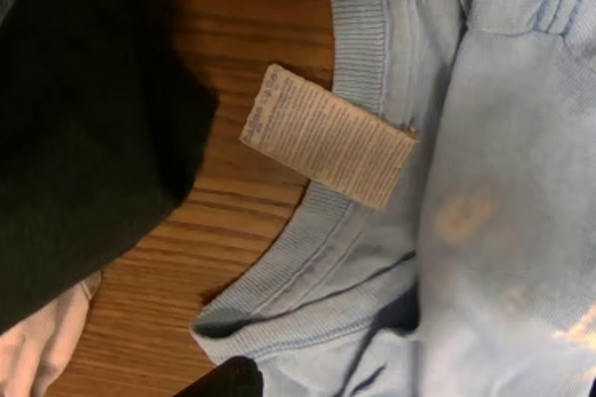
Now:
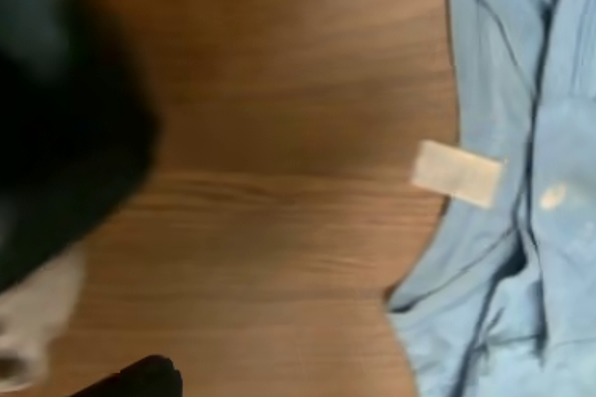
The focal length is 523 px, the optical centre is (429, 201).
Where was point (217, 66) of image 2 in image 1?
[311, 21]
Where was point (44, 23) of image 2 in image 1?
out of view
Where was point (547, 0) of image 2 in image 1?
out of view
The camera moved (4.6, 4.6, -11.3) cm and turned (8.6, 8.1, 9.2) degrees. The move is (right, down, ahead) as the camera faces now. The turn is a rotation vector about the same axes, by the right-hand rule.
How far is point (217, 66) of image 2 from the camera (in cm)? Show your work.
In image 1: (311, 21)
Lens distortion: small
Corrected for the turn = (311, 21) rotated by (-8.6, -8.1, -9.2) degrees = (215, 126)
Disparity in y = 126 - 66 = 60 px
Pixels from centre = 126 - 201 = -75 px
Depth = (focal length × move down - pixels from centre × move ahead) / disparity = (523 × 4.6 - (-75) × (-11.3)) / 60 = (2405.8 - 847.5) / 60 = 1558.3 / 60 = 26.0 cm
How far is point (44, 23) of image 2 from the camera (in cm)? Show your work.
In image 1: out of view, so can't triangulate
Depth ≈ 17.2 cm
